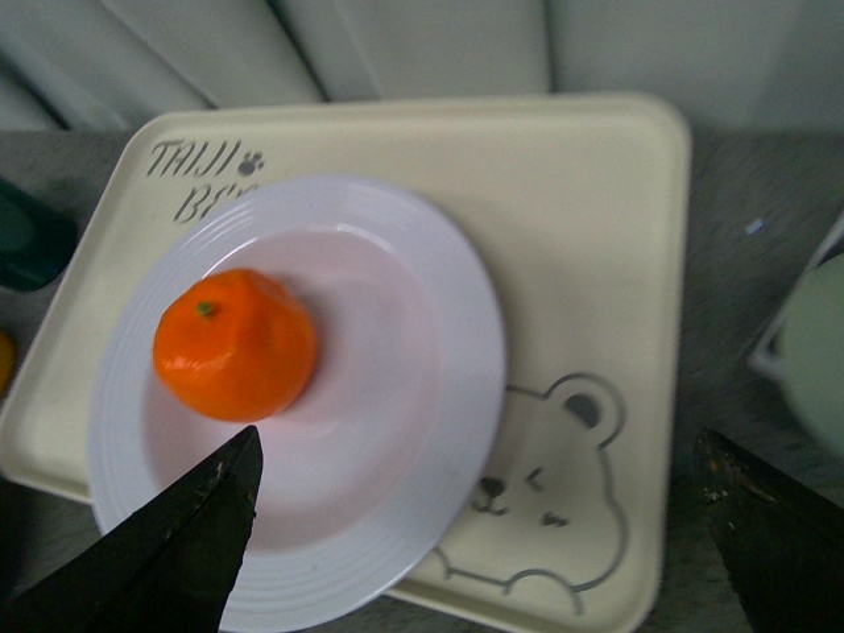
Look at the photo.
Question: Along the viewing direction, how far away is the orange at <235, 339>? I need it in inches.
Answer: roughly 9.2 in

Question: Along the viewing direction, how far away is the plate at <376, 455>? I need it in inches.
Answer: roughly 10.2 in

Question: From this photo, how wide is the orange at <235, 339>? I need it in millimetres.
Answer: roughly 73 mm

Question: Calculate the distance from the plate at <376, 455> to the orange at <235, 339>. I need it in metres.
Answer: roughly 0.088 m

